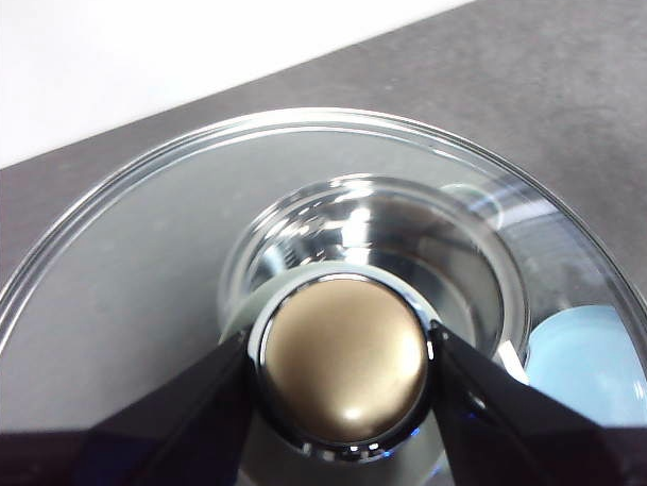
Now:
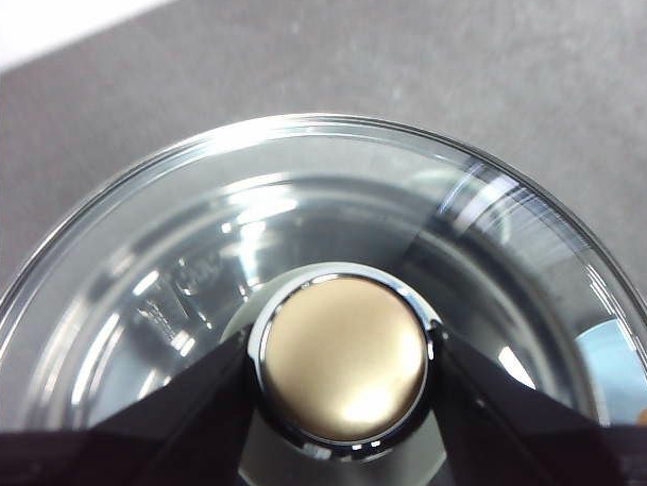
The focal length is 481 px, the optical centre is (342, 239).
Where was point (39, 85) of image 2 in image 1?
[210, 114]
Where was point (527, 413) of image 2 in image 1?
on the gripper
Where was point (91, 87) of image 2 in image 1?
hidden
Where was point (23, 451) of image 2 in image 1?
on the gripper
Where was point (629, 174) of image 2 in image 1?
[634, 214]
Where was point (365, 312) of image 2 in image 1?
moved
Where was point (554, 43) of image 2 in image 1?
[591, 111]
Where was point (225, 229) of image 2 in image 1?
[335, 186]
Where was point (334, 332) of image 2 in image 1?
moved
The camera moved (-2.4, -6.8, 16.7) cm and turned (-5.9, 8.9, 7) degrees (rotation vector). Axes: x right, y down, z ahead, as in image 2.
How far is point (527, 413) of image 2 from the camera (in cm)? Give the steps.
Match in image 1: it moves with the camera, so can't triangulate
Depth ≈ 8.3 cm
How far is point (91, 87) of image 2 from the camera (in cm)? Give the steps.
Match in image 1: hidden, so can't triangulate
Depth ≈ 48.6 cm
